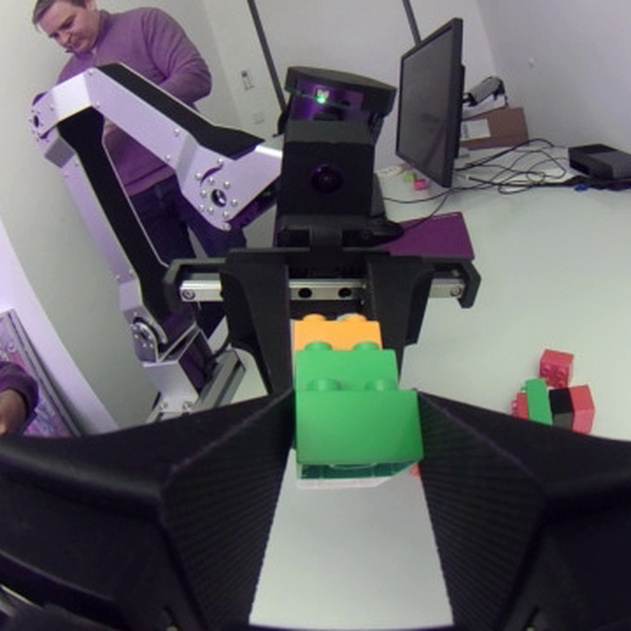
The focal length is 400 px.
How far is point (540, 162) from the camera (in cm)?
105.7
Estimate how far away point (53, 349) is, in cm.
109.3
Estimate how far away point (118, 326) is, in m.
1.321
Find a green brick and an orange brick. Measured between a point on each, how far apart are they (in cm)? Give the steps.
Green brick: at (358, 412), depth ≈ 10.0 cm
Orange brick: at (335, 328), depth ≈ 14.4 cm
Offset in the image plane ≈ 2.0 cm
Depth offset = 14.4 - 10.0 = 4.4 cm
Distance = √(offset in the image plane² + depth offset²) = √(2.0² + 4.4²) = 4.8 cm
